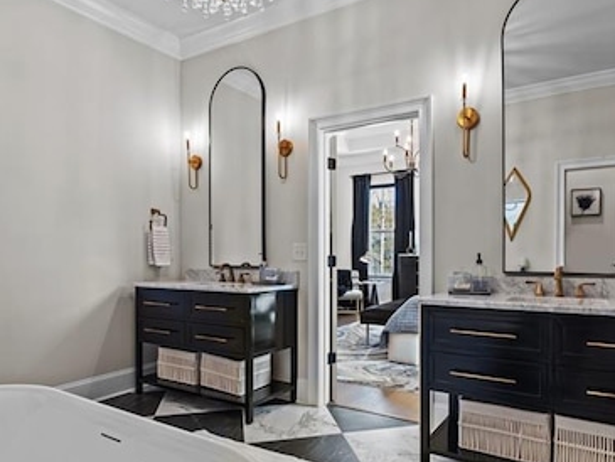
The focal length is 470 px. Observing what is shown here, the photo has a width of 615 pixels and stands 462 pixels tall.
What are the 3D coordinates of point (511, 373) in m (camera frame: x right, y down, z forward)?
(0.95, 0.66, 2.07)

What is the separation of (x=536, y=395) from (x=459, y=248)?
3.37ft

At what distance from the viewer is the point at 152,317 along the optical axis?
12.0 feet

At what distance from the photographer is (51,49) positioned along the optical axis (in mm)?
3516

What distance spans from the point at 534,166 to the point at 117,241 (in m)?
3.09

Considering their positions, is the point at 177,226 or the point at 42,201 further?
the point at 177,226

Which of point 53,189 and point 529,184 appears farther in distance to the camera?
point 53,189

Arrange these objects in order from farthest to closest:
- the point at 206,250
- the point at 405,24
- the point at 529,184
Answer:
1. the point at 206,250
2. the point at 405,24
3. the point at 529,184

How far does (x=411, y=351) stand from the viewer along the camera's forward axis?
4505mm

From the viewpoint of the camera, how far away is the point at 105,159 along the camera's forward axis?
380 cm

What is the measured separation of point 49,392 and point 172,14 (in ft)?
9.82

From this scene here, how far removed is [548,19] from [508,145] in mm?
723

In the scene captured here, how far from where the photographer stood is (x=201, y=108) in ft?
13.9

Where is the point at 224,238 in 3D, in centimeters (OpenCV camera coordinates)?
(-67, 7, 398)

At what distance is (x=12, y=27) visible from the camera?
131 inches

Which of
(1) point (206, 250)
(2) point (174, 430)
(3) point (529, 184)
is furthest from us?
(1) point (206, 250)

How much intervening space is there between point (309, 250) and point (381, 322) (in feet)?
6.49

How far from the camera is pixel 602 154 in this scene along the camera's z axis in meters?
2.36

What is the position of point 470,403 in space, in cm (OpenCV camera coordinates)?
(83, 88, 227)

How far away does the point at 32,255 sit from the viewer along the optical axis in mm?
3335

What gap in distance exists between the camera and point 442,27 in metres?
2.97

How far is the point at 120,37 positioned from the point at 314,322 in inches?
106
